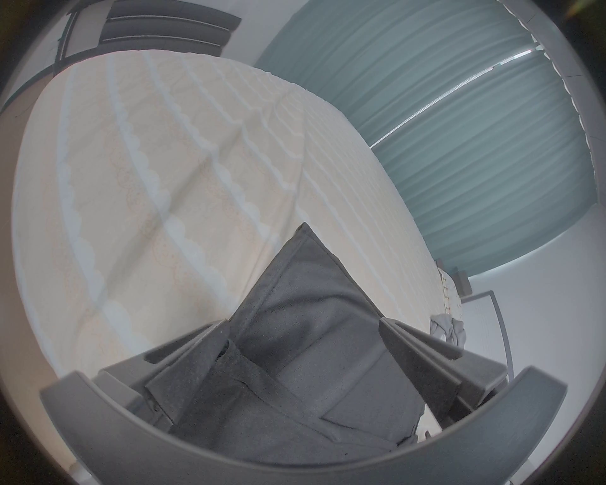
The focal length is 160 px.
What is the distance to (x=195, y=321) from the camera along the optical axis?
10.4 cm

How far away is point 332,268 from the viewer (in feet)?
0.71

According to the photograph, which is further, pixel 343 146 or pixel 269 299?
pixel 343 146

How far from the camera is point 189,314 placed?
0.10 m

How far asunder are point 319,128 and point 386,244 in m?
0.40

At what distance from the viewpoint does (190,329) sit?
0.10m

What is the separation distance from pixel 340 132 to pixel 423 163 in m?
1.02

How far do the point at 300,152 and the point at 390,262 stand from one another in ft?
1.10

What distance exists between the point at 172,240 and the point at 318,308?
6.26 inches

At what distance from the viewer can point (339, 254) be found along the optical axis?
25.5 centimetres

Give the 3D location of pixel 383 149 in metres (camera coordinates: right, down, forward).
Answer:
(0.703, -0.806, 1.213)

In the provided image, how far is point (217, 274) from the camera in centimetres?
13.0

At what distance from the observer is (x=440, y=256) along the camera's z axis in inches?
55.86

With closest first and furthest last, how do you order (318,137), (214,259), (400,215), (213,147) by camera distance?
(214,259), (213,147), (318,137), (400,215)

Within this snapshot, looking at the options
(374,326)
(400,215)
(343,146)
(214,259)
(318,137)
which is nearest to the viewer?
(214,259)

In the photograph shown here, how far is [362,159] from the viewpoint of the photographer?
62.6 cm

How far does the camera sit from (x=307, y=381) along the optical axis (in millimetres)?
131

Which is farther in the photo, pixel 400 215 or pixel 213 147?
pixel 400 215

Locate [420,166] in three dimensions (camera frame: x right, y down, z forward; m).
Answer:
(1.011, -0.650, 1.126)

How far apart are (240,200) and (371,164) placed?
0.77 metres

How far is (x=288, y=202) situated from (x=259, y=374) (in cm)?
19.0

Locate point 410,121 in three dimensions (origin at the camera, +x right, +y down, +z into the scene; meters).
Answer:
(0.872, -0.973, 0.972)
